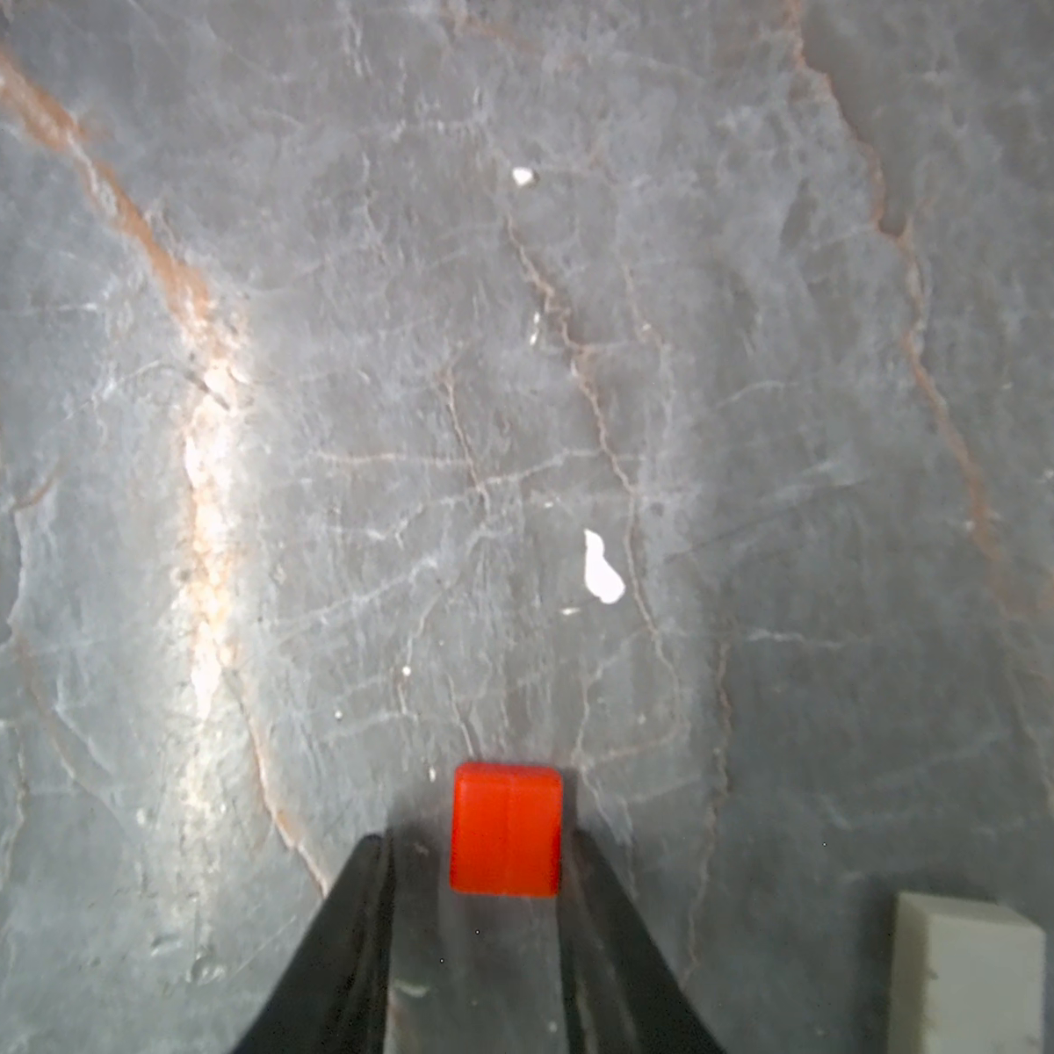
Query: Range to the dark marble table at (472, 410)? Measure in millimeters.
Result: approx. 101 millimeters
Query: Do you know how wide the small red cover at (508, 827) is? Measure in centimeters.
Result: approx. 1.7 centimeters
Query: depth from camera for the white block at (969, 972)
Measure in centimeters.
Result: approx. 8.9 centimeters
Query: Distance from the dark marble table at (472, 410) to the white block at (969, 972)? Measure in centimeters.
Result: approx. 11.1 centimeters
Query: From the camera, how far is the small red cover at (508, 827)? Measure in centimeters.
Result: approx. 9.2 centimeters
